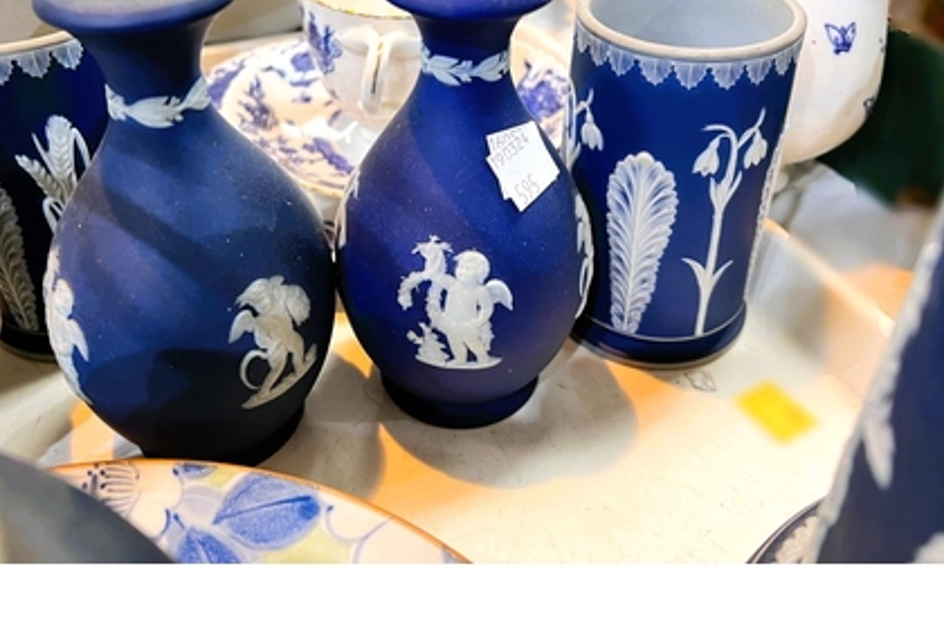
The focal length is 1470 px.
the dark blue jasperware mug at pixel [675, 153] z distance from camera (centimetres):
45
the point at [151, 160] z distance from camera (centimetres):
40
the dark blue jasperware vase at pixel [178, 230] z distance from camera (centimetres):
40
